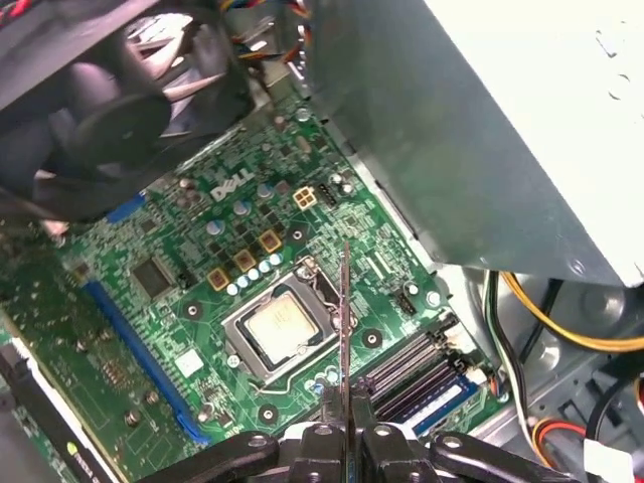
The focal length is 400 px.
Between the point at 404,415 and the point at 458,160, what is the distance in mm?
155

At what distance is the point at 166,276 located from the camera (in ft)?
0.762

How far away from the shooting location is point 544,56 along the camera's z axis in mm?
94

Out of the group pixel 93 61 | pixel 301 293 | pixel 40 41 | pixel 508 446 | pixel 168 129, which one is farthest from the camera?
pixel 508 446

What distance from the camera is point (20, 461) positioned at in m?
0.225

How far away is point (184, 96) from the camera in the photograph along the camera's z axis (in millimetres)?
151

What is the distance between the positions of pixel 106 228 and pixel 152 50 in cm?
13.1

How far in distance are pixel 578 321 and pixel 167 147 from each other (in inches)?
10.27

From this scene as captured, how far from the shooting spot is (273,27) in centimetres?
19.7

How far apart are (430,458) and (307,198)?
156 millimetres

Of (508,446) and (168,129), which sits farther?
(508,446)

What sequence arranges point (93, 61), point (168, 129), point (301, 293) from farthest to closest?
point (301, 293), point (168, 129), point (93, 61)

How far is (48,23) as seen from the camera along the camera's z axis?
8.8cm

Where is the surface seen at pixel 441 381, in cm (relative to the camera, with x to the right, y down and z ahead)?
(6.9, 7.7, 22.7)

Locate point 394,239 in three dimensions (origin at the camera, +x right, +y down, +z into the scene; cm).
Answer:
(4.4, -0.4, 23.7)

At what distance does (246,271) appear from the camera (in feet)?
0.747

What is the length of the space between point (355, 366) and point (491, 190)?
0.479 feet

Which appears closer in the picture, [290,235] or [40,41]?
[40,41]

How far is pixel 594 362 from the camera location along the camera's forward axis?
245mm

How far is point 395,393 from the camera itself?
0.232 meters

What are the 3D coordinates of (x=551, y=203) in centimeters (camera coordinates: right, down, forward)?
(5.9, -1.1, 10.1)

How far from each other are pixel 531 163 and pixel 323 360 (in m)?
0.171
